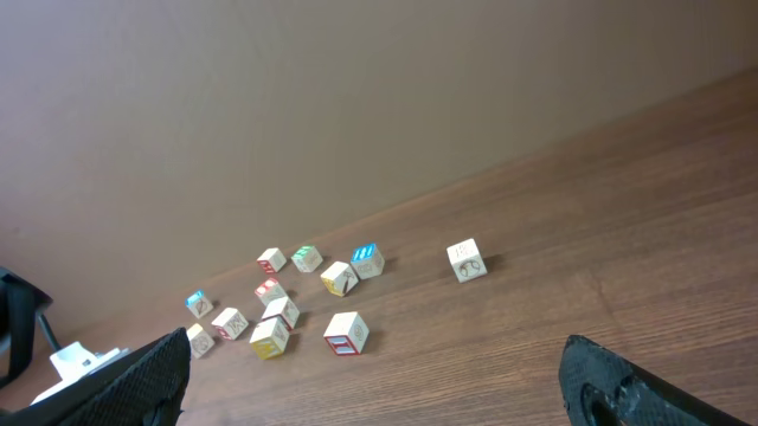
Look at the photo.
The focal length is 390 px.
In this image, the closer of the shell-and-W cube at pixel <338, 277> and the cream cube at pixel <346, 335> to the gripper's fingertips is the cream cube.
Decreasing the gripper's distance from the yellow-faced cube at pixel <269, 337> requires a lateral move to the left.
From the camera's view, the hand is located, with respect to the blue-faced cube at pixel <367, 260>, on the right.
